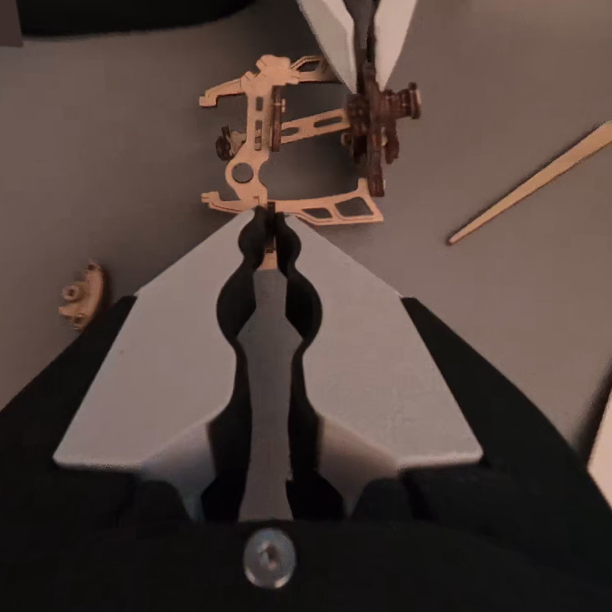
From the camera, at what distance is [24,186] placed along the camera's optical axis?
21.6 centimetres

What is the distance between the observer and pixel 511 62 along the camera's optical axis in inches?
9.17

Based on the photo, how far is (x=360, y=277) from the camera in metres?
0.102

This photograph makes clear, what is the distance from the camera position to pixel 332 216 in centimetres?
19.0

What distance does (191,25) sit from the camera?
0.819 feet

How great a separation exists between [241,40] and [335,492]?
241mm

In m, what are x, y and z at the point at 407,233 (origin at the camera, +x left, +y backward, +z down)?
(-0.045, -0.202, -0.034)

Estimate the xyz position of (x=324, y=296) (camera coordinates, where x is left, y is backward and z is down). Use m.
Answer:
(-0.004, -0.096, -0.003)

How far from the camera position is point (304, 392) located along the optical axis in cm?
7.7

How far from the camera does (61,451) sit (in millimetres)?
67

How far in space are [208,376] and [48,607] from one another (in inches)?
1.42

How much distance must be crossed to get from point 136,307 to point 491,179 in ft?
0.593

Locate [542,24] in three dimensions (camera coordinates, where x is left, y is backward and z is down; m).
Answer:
(-0.132, -0.241, -0.159)

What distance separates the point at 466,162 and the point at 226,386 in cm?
18.4

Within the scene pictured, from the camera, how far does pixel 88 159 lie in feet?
0.722

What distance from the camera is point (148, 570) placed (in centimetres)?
5.2
